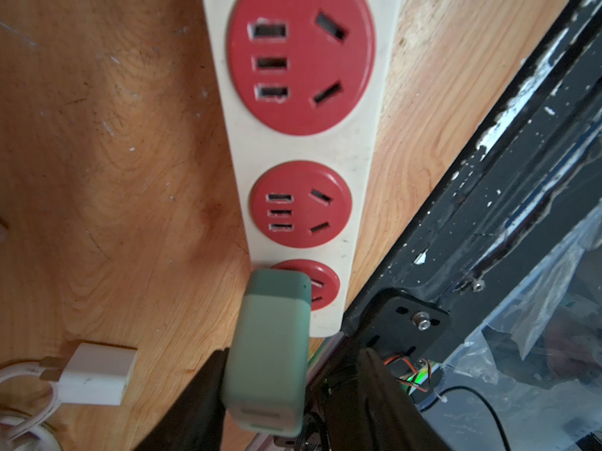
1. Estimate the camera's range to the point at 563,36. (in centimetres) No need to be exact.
Its depth is about 13 centimetres.
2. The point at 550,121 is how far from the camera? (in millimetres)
Roughly 154 millimetres from the viewpoint.
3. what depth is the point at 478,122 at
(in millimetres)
Maybe 144 millimetres.
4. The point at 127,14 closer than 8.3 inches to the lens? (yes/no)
yes
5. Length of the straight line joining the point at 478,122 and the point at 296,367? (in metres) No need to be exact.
approx 0.15 metres
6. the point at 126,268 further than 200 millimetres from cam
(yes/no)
no
